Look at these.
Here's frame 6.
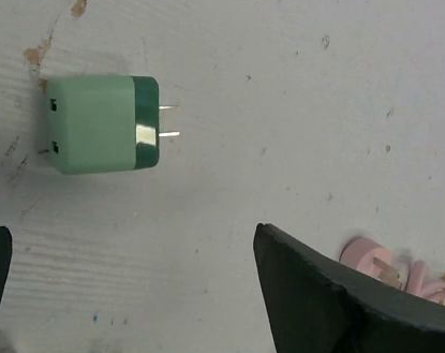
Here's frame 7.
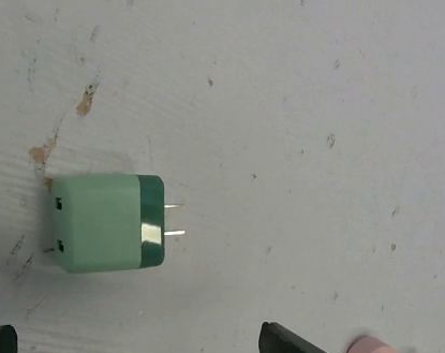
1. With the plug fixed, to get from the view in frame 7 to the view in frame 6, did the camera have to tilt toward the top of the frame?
No
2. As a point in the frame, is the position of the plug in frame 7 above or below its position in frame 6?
Below
